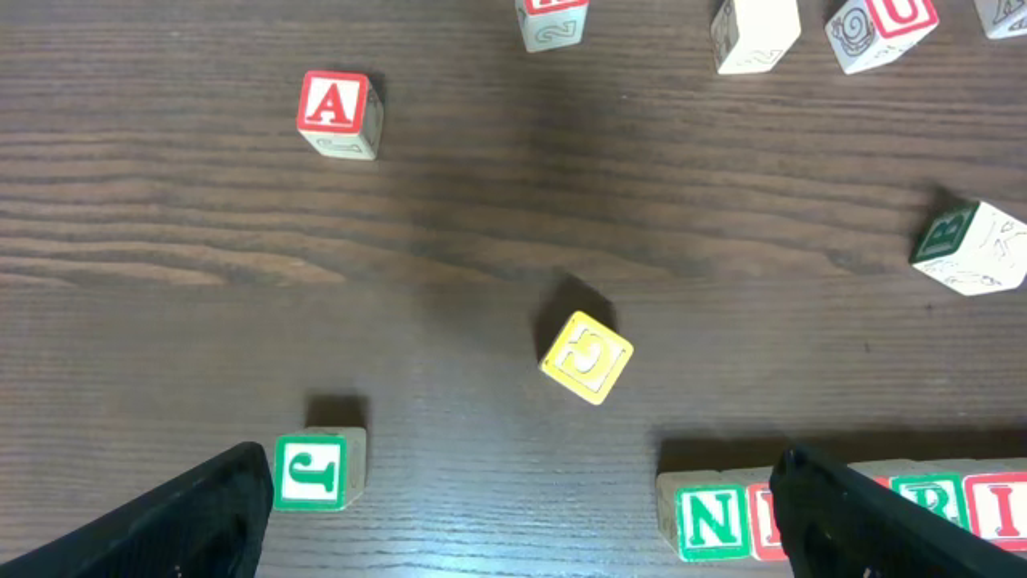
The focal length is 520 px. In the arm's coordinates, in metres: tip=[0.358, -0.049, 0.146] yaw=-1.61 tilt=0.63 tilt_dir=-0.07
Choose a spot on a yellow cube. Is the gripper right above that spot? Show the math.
Yellow cube: pixel (586, 358)
Going straight down, the gripper lands at: (507, 417)
Error right in the image ≈ 0.033 m
Error up in the image ≈ 0.026 m
Image right, in the arm's axes = (cos(yaw), sin(yaw)) = (cos(-1.61), sin(-1.61)) = (-0.039, -0.999)
Image up, in the arm's axes = (-sin(yaw), cos(yaw)) = (0.999, -0.039)
Move = error right · image right + error up · image up = 0.033 · (-0.039, -0.999) + 0.026 · (0.999, -0.039) = (0.025, -0.034) m
Goal = tip + move = (0.358, -0.049) + (0.025, -0.034) = (0.383, -0.083) m
Length of the move = √(0.025² + (-0.034)²) = 0.042 m
Lined up (within 0.02 m)? 0.042 ≥ 0.02, so no
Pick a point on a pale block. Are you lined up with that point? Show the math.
Pale block: pixel (758, 29)
Going straight down, the gripper lands at: (507, 417)
Error right in the image ≈ 0.117 m
Error up in the image ≈ 0.181 m
Image right, in the arm's axes = (cos(yaw), sin(yaw)) = (cos(-1.61), sin(-1.61)) = (-0.039, -0.999)
Image up, in the arm's axes = (-sin(yaw), cos(yaw)) = (0.999, -0.039)
Move = error right · image right + error up · image up = 0.117 · (-0.039, -0.999) + 0.181 · (0.999, -0.039) = (0.176, -0.124) m
Goal = tip + move = (0.358, -0.049) + (0.176, -0.124) = (0.534, -0.173) m
Length of the move = √(0.176² + (-0.124)²) = 0.215 m
Lined up (within 0.02 m)? 0.215 ≥ 0.02, so no
